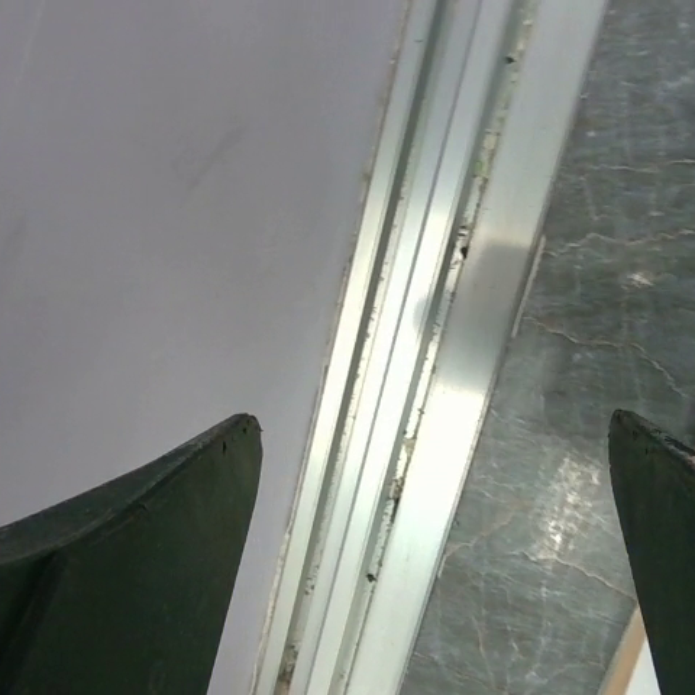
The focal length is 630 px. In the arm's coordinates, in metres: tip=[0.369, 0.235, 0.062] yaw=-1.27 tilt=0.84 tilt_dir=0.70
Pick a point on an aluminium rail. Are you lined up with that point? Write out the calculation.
Aluminium rail: at (455, 333)
Going straight down, the gripper lands at: (496, 391)
Gap right in the image ≈ -0.019 m
Gap up in the image ≈ 0.015 m
Image right, in the arm's axes = (cos(yaw), sin(yaw)) = (cos(-1.27), sin(-1.27)) = (0.296, -0.955)
Image up, in the arm's axes = (-sin(yaw), cos(yaw)) = (0.955, 0.296)
Move = gap right * image right + gap up * image up = -0.019 * (0.296, -0.955) + 0.015 * (0.955, 0.296) = (0.009, 0.023) m
Goal = tip + move = (0.369, 0.235) + (0.009, 0.023) = (0.378, 0.258) m
Length of the move = sqrt(0.009^2 + 0.023^2) = 0.025 m
Lined up (within 0.02 m)? 0.025 >= 0.02, so no
